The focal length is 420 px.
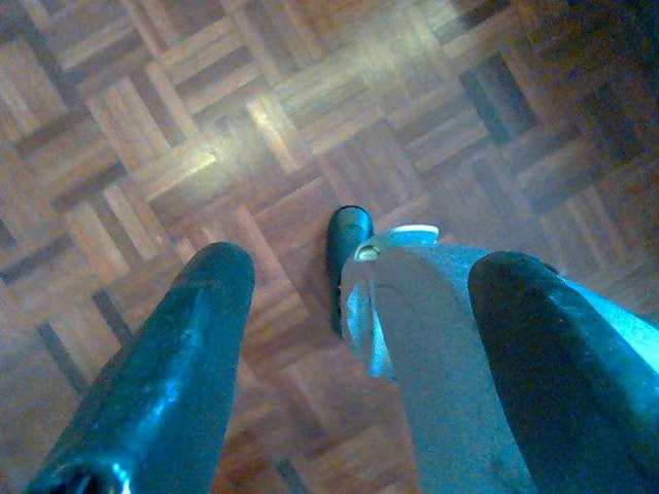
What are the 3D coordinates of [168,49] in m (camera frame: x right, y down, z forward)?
(-0.240, -0.295, 0.614)

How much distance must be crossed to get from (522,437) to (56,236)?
2.313 feet

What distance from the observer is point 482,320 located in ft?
0.318

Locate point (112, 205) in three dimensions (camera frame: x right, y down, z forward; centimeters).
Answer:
(-32.5, -6.3, 62.0)

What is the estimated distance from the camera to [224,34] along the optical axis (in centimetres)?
61.6

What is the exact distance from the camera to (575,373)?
6.1 cm

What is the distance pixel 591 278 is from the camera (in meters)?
0.659

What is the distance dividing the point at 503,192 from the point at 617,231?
20.2 cm

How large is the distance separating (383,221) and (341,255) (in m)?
0.093

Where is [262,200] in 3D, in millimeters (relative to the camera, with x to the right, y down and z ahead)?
(-102, -71, 628)

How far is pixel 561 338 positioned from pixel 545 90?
2.294 ft

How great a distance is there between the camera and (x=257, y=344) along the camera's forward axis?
2.110 ft

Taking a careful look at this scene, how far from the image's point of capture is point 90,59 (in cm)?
61.2

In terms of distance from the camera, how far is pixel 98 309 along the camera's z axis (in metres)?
0.628

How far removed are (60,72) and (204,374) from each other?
0.724 metres

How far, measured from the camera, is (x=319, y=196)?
2.071 feet

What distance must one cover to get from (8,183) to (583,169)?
88.3cm

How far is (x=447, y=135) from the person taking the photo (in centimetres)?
63.6
